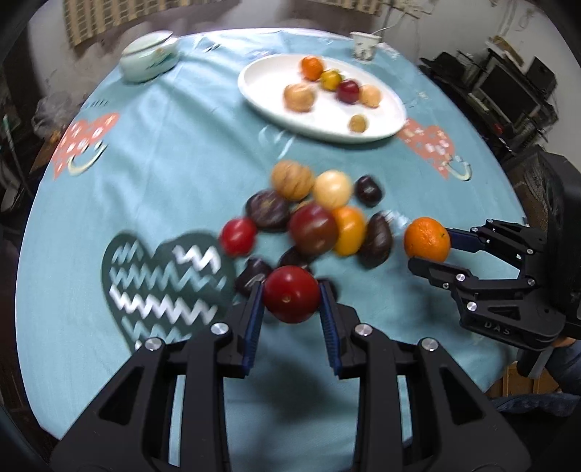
### If objects were handed over in order from the top of the image to the bottom, which of the paper cup or the speckled tan fruit seen at 291,179 would be handed over last?
The speckled tan fruit

### Towing the red fruit seen at 291,295 and the pale round fruit seen at 333,186 away from the lens together, is the red fruit seen at 291,295 the trailing one?
Yes

### If a flash went off at the camera, which object would its light reach first, the paper cup or the red fruit seen at 291,295?
The red fruit

### Taking the top-left corner as the origin, which would have the maximum y pixel coordinate, the paper cup or the red fruit seen at 291,295?
The red fruit

### In a depth visualization where nearer surfaces are drawn brighter, which would appear darker, the pale round fruit seen at 333,186 or the paper cup?
The paper cup

